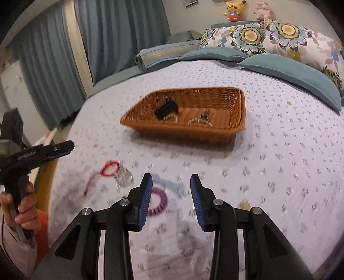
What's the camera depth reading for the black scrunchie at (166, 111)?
316 millimetres
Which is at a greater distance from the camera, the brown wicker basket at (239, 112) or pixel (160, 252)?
the brown wicker basket at (239, 112)
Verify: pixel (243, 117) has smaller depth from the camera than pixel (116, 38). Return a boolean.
true
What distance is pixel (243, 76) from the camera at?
526 millimetres
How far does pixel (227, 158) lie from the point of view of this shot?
221 millimetres
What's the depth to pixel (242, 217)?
65 millimetres
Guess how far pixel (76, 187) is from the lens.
233 millimetres
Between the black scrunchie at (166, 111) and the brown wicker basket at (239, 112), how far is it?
168 millimetres
